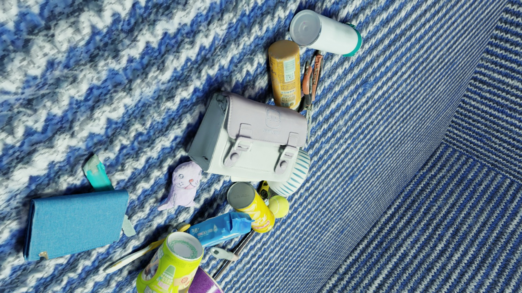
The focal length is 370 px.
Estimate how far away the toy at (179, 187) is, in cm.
69.8
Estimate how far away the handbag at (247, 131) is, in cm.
70.2
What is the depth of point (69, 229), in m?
0.532
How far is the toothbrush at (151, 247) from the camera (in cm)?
74.9
